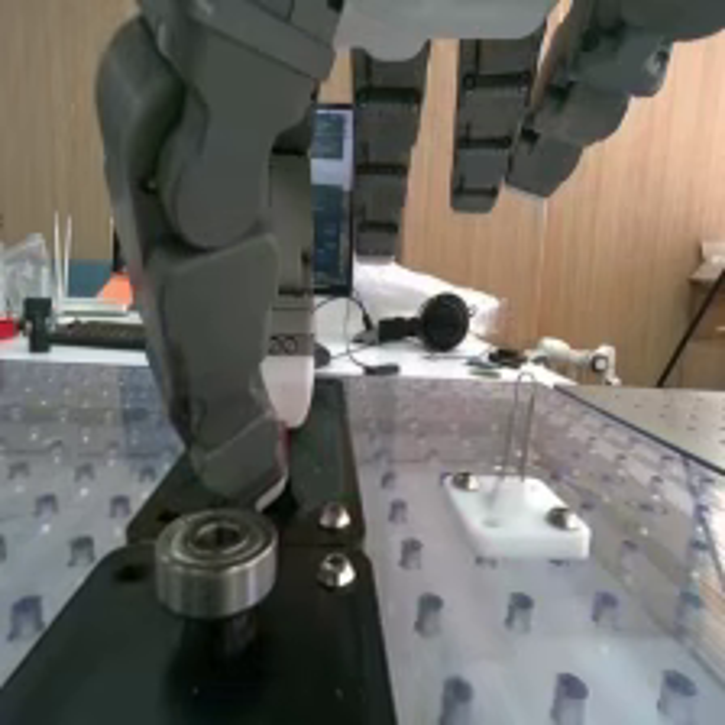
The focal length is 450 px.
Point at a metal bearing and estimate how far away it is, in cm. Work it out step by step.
Location: (215, 568)
Endpoints: (156, 564), (276, 564)
Size in pixels = 276 - 156 = 120 px
Real size: about 2.2 cm
Depth = focal length * real size / size in pixels = 450 * 2.2 / 120 = 8.3 cm
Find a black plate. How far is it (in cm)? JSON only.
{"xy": [111, 648], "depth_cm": 8.5}
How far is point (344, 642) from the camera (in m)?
0.09
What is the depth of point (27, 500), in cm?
15.2
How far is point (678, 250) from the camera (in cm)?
271.7
